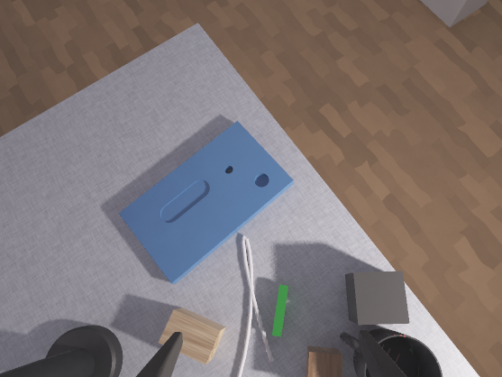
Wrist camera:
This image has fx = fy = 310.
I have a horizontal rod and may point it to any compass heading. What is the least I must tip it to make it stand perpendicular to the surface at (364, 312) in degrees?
90 degrees
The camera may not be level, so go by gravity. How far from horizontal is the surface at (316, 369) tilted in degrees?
0 degrees
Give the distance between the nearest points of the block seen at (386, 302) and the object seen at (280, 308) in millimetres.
76 mm
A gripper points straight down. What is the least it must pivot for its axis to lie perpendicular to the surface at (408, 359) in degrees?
0 degrees
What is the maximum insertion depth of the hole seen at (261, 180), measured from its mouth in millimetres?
10 mm
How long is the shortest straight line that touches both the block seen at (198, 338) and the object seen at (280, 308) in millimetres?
61 mm
